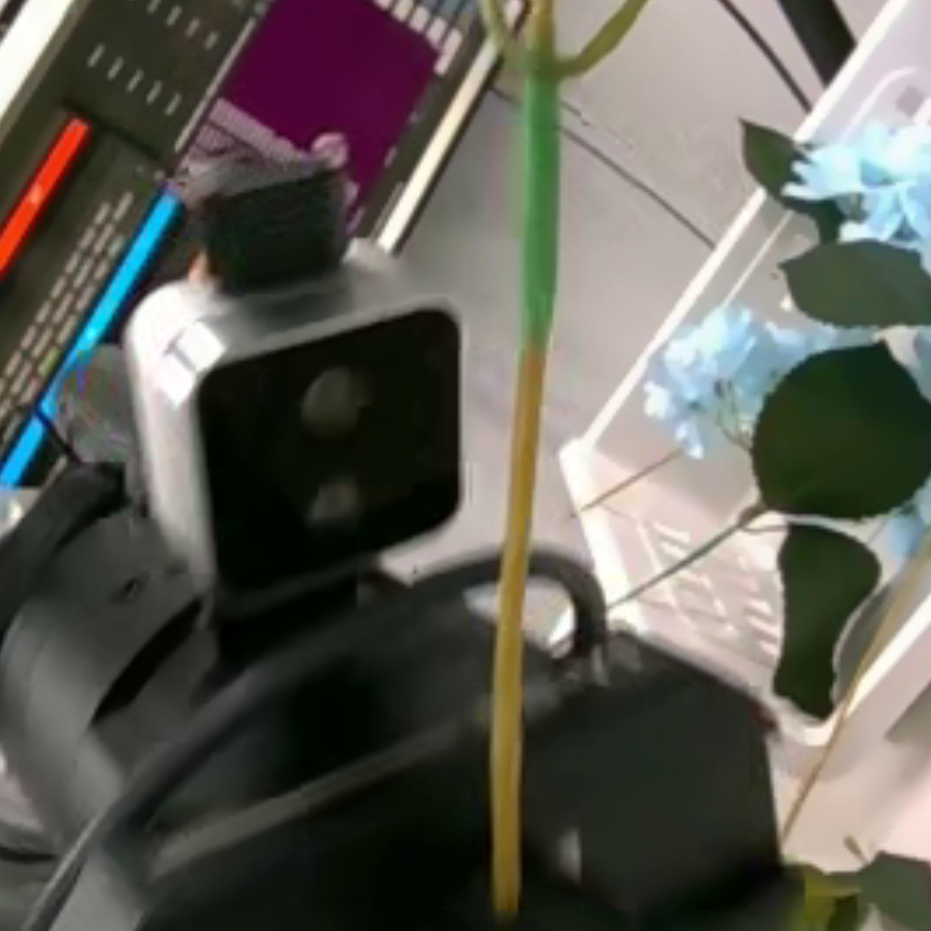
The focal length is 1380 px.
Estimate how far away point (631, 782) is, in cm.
19.7
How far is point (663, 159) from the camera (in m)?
2.341
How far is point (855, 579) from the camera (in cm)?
65.5
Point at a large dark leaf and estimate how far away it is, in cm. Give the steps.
Position in the image: (855, 428)
Endpoints: (833, 350), (857, 520)
Apparent size = √((857 − 833)² + (520 − 350)²) = 172 px
Real size ≈ 8.2 cm
Depth = focal length × real size / apparent size = 1380 × 8.2 / 172 = 65.8 cm
